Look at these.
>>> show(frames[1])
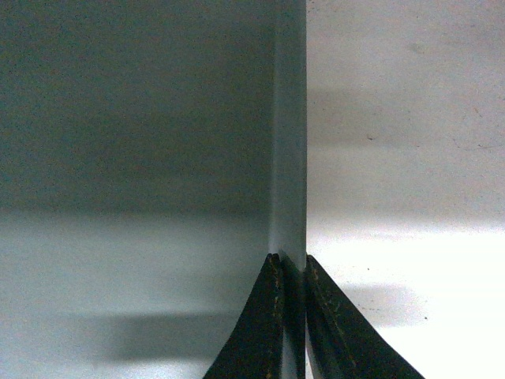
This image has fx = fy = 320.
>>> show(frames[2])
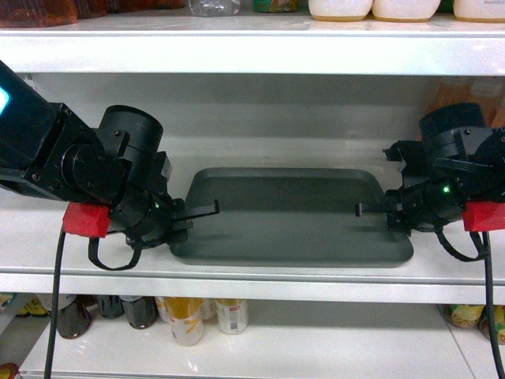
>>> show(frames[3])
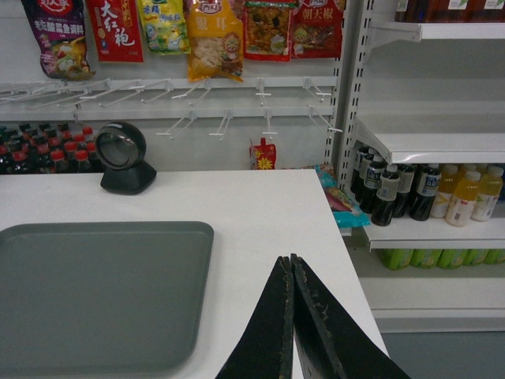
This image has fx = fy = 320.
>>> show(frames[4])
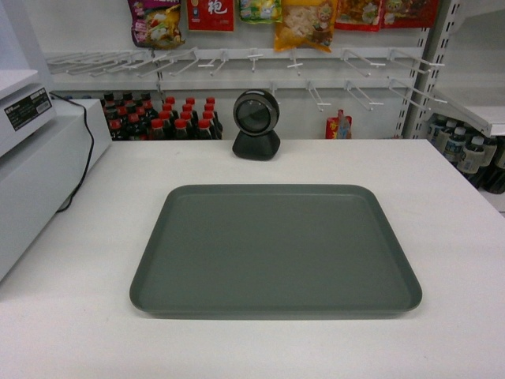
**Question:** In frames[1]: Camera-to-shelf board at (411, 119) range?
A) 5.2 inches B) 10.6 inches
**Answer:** A

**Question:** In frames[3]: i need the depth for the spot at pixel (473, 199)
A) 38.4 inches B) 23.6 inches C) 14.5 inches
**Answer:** A

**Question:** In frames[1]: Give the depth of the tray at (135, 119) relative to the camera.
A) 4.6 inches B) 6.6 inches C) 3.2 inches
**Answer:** A

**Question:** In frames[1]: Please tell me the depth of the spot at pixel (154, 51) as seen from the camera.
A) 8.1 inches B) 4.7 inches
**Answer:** B

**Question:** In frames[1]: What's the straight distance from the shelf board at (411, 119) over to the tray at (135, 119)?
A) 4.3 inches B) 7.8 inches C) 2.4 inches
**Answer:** A

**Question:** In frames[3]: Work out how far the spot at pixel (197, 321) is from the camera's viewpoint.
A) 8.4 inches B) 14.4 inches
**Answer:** B

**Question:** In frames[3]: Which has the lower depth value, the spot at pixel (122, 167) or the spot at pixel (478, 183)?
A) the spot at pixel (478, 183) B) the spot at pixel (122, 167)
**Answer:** B

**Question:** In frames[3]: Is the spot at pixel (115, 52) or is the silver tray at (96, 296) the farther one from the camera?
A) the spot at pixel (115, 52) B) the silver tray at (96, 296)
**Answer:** A

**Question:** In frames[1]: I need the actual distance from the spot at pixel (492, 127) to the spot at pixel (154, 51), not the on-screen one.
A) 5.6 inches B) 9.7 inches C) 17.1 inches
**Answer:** A

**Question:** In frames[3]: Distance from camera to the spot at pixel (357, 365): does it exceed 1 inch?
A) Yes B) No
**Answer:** A

